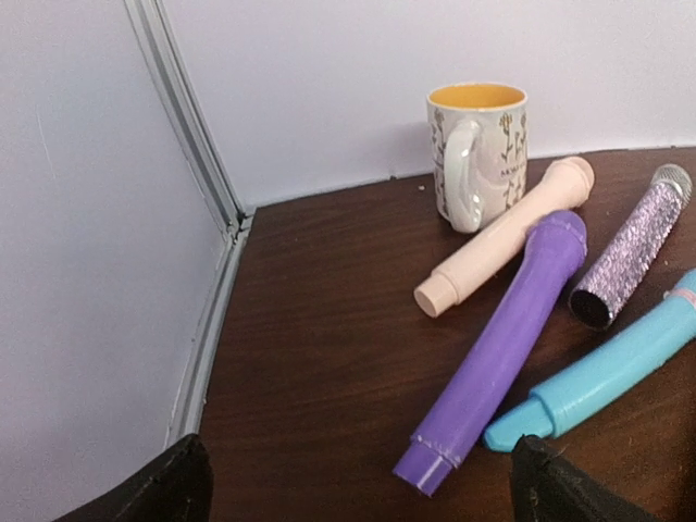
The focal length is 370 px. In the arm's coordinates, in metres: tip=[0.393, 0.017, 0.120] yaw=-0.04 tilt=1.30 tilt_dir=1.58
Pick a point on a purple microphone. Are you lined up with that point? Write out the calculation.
Purple microphone: at (452, 424)
Spot straight below the gripper: below the image
Offset right in the image ≈ 0.032 m
Offset up in the image ≈ 0.046 m
Image right, in the arm's axes = (cos(yaw), sin(yaw)) = (cos(-0.04), sin(-0.04)) = (0.999, -0.040)
Image up, in the arm's axes = (-sin(yaw), cos(yaw)) = (0.040, 0.999)
Move = offset right × image right + offset up × image up = 0.032 × (0.999, -0.040) + 0.046 × (0.040, 0.999) = (0.034, 0.045) m
New position = tip + move = (0.393, 0.017) + (0.034, 0.045) = (0.427, 0.062) m
Length of the move = √(0.034² + 0.045²) = 0.056 m
Lined up (within 0.02 m)? 0.056 ≥ 0.02, so no
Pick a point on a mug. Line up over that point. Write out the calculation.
Mug: at (476, 120)
Spot straight below the gripper: below the image
Offset right in the image ≈ 0.090 m
Offset up in the image ≈ 0.228 m
Image right, in the arm's axes = (cos(yaw), sin(yaw)) = (cos(-0.04), sin(-0.04)) = (0.999, -0.040)
Image up, in the arm's axes = (-sin(yaw), cos(yaw)) = (0.040, 0.999)
Move = offset right × image right + offset up × image up = 0.090 × (0.999, -0.040) + 0.228 × (0.040, 0.999) = (0.099, 0.224) m
New position = tip + move = (0.393, 0.017) + (0.099, 0.224) = (0.492, 0.241) m
Length of the move = √(0.099² + 0.224²) = 0.245 m
Lined up to begin with (within 0.02 m)? 0.245 ≥ 0.02, so no
